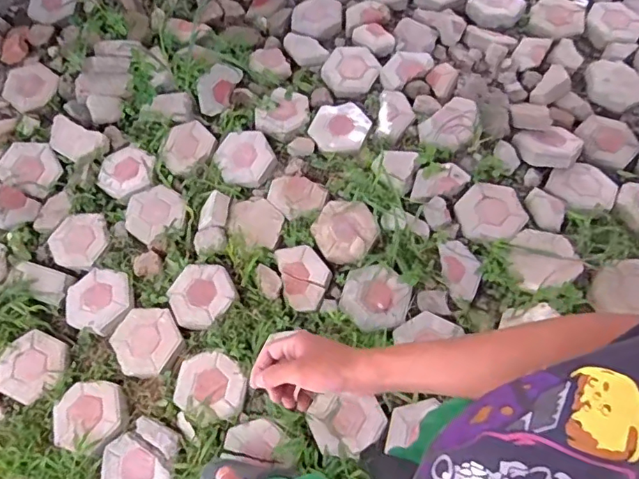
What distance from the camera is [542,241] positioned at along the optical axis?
1.540 m

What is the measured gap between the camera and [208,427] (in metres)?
1.374

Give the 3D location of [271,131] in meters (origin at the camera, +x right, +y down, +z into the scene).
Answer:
(-0.169, -0.378, 1.777)

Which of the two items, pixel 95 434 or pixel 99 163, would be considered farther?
pixel 99 163

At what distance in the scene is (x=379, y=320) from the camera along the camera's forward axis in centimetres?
149.6

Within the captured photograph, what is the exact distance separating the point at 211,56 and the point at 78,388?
115.5 centimetres

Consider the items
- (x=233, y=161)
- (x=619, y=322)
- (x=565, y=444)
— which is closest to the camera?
(x=565, y=444)

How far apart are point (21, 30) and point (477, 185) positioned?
1761 millimetres

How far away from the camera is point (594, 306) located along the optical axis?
1.452 metres

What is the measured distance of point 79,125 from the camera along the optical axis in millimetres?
1712

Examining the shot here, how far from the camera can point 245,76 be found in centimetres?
179.4

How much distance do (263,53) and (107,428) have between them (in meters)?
1.352

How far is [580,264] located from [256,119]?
1.113 meters

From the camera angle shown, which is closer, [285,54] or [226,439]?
[226,439]

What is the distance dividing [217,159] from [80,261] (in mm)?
551

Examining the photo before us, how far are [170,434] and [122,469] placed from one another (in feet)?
0.470

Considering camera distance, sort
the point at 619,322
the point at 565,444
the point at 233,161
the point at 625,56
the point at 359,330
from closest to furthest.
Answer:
the point at 565,444, the point at 619,322, the point at 359,330, the point at 233,161, the point at 625,56

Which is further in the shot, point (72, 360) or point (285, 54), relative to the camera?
point (285, 54)

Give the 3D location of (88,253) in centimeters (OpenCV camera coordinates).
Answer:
(-73.4, 4.5, 158.7)

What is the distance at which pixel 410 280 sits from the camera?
5.005 ft

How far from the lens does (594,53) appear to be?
189.3 centimetres

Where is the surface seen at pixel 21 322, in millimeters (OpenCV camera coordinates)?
(-881, 246, 1467)

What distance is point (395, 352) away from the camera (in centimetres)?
50.0
